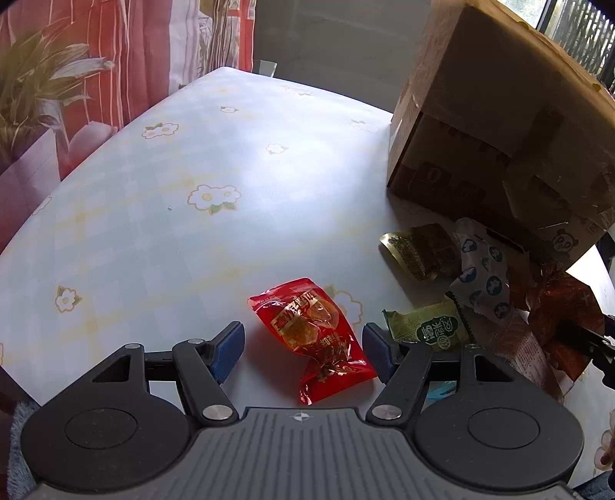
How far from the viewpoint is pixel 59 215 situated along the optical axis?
19.4 cm

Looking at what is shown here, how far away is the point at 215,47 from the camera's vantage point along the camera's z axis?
18.68 inches

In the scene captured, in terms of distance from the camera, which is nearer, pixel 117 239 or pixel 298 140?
pixel 117 239

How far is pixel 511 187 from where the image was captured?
0.21m

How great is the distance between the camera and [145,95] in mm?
351

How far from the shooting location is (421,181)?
26.6 cm

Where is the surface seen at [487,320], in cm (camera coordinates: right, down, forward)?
(16.4, 5.4, 21.3)

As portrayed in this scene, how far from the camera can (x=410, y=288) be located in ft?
0.72

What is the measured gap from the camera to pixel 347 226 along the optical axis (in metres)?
0.25

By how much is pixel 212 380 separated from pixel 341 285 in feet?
0.48

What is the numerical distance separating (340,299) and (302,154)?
17.7cm

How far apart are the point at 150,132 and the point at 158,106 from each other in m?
0.08

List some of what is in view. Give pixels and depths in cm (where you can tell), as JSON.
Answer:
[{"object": "desk", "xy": [215, 162], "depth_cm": 26.8}, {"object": "small green sachet", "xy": [426, 327], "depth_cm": 18.2}, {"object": "small red transparent sweet packet", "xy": [318, 331]}, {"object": "gold foil packet", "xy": [418, 250], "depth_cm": 23.9}]

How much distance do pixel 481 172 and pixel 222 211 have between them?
0.25 m

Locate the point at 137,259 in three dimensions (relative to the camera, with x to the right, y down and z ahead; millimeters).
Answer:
(-122, 0, 188)

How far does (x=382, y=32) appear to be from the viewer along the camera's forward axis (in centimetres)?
102.5

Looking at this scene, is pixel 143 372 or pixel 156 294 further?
pixel 156 294
